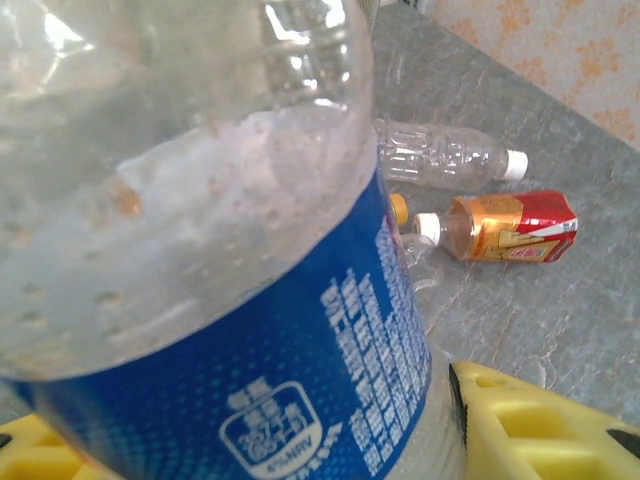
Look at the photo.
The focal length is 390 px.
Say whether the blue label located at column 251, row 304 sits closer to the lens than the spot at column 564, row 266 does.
yes
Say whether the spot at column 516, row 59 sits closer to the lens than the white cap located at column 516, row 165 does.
no
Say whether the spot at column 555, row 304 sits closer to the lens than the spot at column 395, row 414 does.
no
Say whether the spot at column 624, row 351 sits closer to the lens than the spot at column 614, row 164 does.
yes
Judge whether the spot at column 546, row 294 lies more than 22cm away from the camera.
yes
